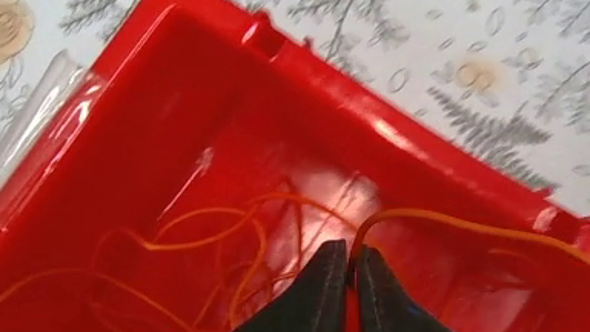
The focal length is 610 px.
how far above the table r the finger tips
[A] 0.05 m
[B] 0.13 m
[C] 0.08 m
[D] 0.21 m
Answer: [C]
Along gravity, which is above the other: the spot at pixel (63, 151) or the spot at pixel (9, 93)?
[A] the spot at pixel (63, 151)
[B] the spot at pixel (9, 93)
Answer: [A]
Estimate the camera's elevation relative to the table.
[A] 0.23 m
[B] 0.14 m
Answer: [A]
